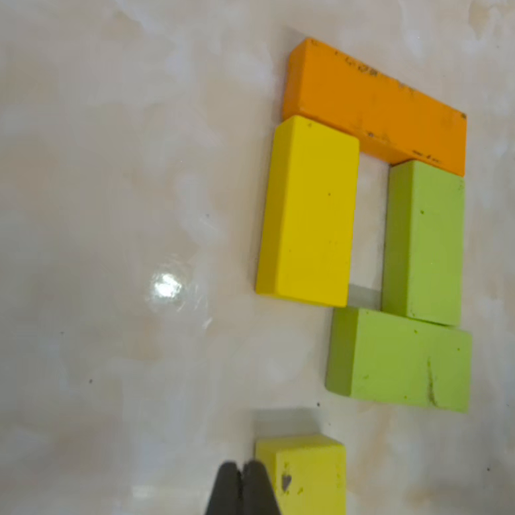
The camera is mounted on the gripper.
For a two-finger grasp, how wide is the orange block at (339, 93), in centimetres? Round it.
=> about 3 centimetres
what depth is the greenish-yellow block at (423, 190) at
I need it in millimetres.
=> about 181 millimetres
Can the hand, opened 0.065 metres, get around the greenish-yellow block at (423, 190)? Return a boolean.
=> true
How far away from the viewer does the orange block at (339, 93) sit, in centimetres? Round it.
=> about 17 centimetres
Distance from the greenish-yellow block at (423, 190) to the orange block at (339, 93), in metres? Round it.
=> about 0.05 metres
